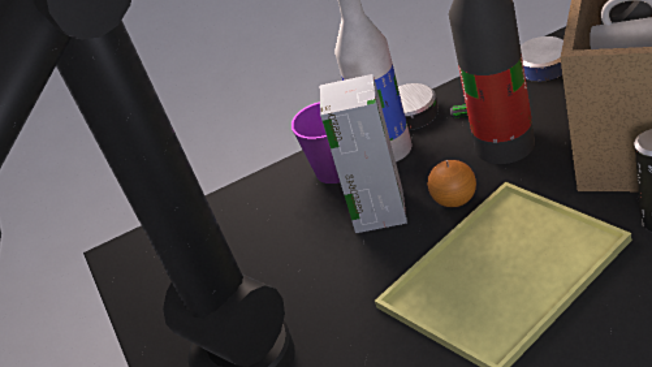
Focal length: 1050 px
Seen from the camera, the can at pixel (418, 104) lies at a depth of 1.61m.
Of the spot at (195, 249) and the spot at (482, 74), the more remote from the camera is the spot at (482, 74).
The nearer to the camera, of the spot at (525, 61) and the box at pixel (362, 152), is the box at pixel (362, 152).
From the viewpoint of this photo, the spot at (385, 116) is 1.52m away.
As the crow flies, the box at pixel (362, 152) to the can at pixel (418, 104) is 0.26m.
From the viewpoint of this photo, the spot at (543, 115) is 1.57m away.
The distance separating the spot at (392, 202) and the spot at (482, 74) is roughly 0.21m.
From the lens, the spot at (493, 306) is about 1.30m away.
